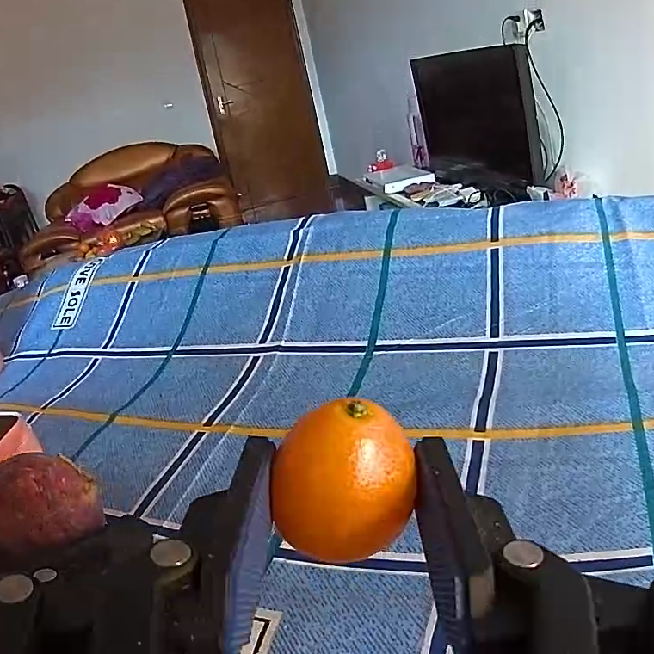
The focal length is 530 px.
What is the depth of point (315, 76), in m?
4.17
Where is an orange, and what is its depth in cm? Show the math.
Position in the image: (345, 481)
Opposite edges: (271, 480), (416, 480)
Size in pixels = 416 − 271 = 145 px
Actual size ≈ 3.0 cm
Depth = focal length × actual size ÷ size in pixels = 530 × 3.0 ÷ 145 = 11.0 cm
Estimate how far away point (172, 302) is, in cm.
42.2
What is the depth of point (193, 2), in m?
3.65
